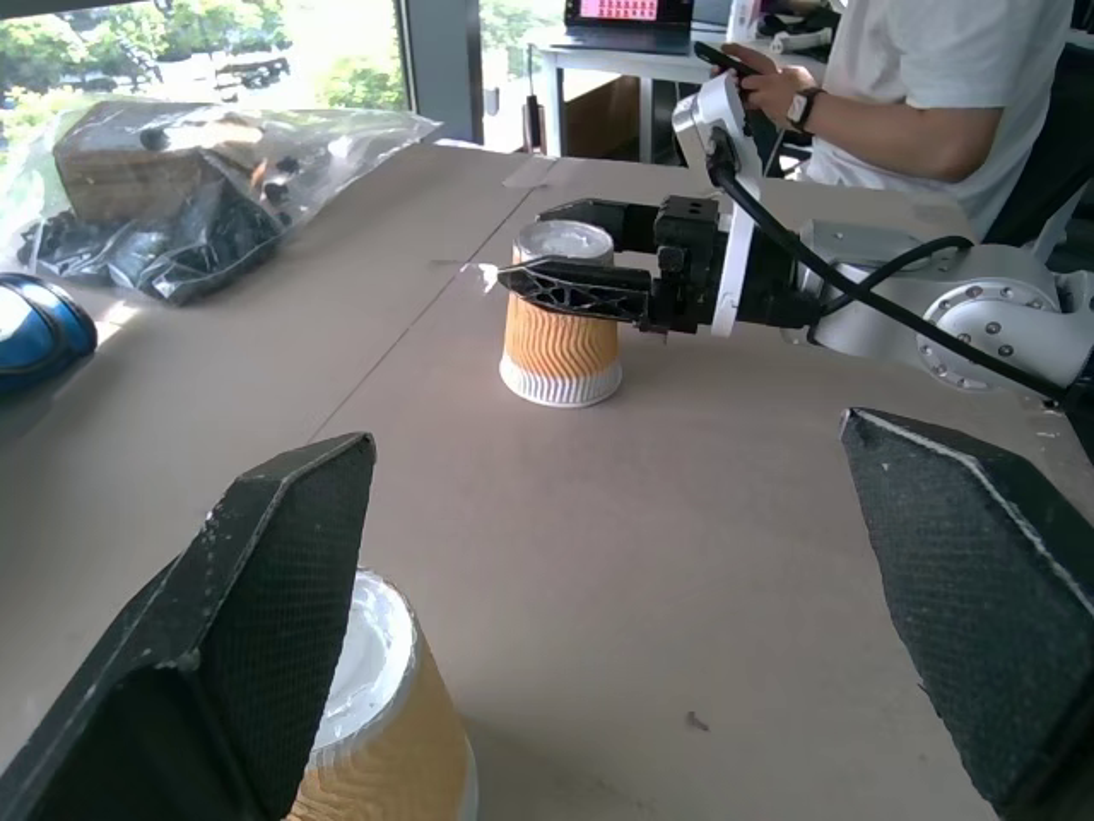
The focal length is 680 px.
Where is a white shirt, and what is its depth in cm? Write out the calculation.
Position in the image: (932, 77)
Edge pixels: (827, 65), (1042, 123)
Size in the image = √((1042 − 827)² + (123 − 65)²) = 223 px
Real size ≈ 29.7 cm
Distance = focal length × real size ÷ size in the image = 680 × 29.7 ÷ 223 = 90.6 cm
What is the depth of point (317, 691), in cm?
7.8
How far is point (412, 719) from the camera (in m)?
0.168
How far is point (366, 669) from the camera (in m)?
0.164
